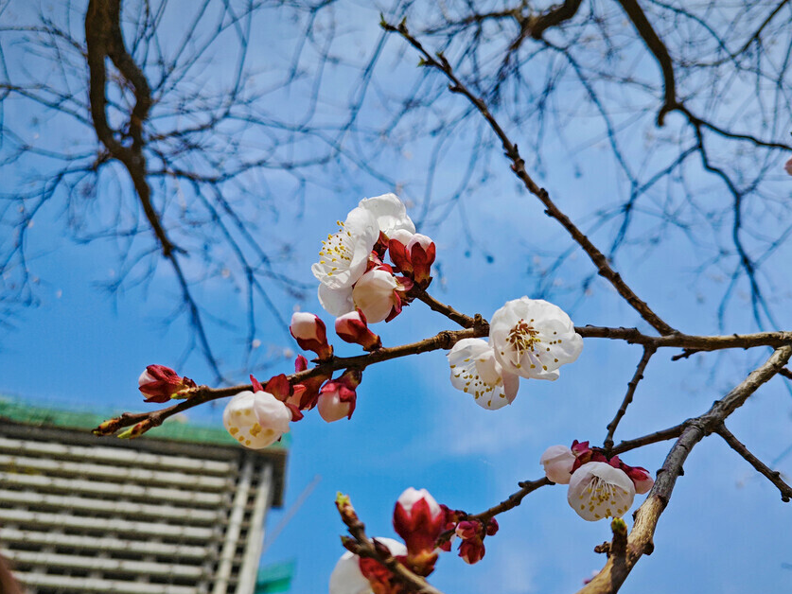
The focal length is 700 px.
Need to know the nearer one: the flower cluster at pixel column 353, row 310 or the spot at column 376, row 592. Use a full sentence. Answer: Checking the flower cluster at pixel column 353, row 310 against the spot at column 376, row 592, the one with less depth is the spot at column 376, row 592.
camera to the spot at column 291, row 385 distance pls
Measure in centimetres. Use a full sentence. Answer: The distance from the camera to the spot at column 291, row 385 is 15.5 centimeters.
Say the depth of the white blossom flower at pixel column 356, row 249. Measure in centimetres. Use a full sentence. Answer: The range from the camera to the white blossom flower at pixel column 356, row 249 is 17.1 centimeters.
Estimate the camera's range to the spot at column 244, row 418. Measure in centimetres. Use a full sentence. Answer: The depth of the spot at column 244, row 418 is 14.7 centimeters.
